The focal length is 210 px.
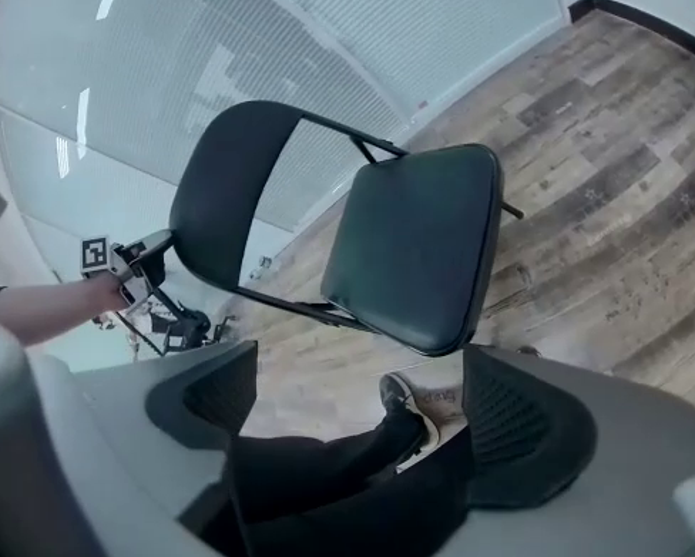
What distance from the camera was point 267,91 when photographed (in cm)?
71.9

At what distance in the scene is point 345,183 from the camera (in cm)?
122.5

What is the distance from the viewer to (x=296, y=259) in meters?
1.55

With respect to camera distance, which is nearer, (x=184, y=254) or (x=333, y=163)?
(x=184, y=254)

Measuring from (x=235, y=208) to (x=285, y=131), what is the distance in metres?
0.21

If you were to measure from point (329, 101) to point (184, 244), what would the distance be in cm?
88.4

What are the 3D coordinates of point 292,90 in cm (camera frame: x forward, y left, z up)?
(73.1, 26.4, 82.3)

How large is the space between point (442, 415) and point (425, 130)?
127.6cm

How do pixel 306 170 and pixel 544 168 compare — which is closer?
pixel 544 168

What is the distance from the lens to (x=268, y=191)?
1.22 metres

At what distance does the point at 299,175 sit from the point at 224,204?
0.86m

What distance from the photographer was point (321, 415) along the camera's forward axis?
1033mm

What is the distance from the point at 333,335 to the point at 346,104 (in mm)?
1133

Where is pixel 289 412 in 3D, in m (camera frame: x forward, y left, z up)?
(1.216, 0.350, -0.812)

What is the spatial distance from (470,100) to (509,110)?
0.23m

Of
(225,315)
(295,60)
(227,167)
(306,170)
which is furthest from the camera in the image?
(225,315)

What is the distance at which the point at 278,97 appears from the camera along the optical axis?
753mm

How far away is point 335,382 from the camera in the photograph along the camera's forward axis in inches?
39.78

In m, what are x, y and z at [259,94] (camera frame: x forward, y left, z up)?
(0.725, 0.416, 0.805)

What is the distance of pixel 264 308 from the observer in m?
1.69

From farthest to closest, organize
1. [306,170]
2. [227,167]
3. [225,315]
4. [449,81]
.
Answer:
[225,315]
[306,170]
[449,81]
[227,167]

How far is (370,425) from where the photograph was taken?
2.719ft

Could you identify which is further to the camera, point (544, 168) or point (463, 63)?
point (463, 63)
